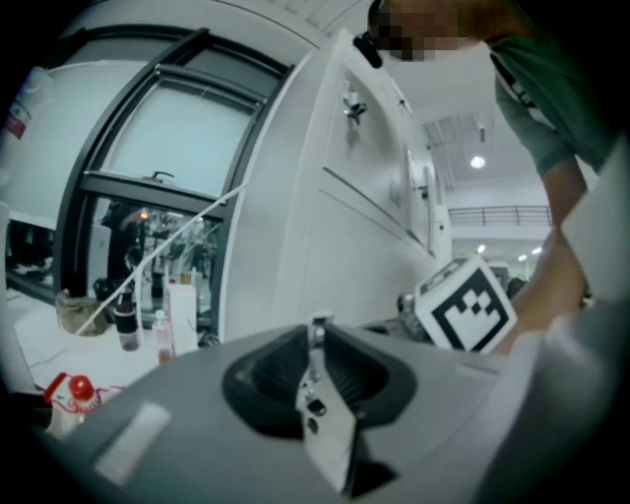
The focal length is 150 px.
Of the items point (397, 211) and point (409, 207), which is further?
point (409, 207)

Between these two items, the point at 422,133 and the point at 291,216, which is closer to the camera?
the point at 291,216

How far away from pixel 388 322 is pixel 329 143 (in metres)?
0.241

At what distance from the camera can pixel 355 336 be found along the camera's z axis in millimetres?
84

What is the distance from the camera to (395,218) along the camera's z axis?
0.972 ft

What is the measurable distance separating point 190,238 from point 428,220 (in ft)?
3.647

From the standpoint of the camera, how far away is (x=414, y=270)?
1.316 feet

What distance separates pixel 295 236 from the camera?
0.491ft

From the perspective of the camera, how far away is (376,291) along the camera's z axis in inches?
9.93

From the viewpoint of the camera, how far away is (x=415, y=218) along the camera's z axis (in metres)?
0.378

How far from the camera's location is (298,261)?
0.501 ft

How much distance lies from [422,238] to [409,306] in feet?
1.403

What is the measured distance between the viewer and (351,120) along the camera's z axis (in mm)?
202

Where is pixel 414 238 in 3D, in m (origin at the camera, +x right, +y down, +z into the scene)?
(0.291, -0.040, 0.387)

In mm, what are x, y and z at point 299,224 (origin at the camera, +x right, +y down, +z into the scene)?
(-17, -28, 152)

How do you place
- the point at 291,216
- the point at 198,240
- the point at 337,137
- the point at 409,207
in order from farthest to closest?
the point at 198,240 > the point at 409,207 > the point at 337,137 > the point at 291,216

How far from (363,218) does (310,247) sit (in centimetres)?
11.1

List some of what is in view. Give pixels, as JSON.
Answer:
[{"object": "thin pale metal strip", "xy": [324, 414]}]
